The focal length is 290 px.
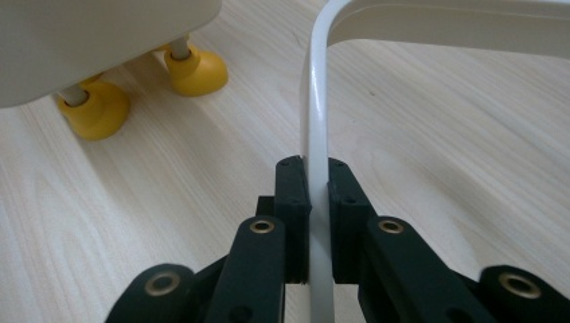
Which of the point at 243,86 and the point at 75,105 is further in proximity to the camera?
the point at 243,86

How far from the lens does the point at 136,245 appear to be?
17.4cm

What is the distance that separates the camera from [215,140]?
21.3 centimetres

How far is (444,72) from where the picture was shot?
0.849 ft

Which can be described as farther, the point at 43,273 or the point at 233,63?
the point at 233,63

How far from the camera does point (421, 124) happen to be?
0.23 m

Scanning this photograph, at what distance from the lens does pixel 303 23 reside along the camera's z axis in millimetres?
283

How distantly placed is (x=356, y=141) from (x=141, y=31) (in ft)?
0.50

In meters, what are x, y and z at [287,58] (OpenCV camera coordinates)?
(0.002, -0.091, 0.258)

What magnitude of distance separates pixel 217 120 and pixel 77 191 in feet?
0.34

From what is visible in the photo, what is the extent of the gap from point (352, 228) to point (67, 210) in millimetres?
188

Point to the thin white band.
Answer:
(315, 168)

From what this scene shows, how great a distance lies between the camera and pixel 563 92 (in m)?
0.25

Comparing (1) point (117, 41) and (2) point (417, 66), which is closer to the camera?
(1) point (117, 41)

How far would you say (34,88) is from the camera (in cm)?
13.1

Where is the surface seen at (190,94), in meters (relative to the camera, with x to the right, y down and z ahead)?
(-0.074, -0.052, 0.230)

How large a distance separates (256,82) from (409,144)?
131 millimetres

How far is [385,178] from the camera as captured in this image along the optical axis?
20.4cm
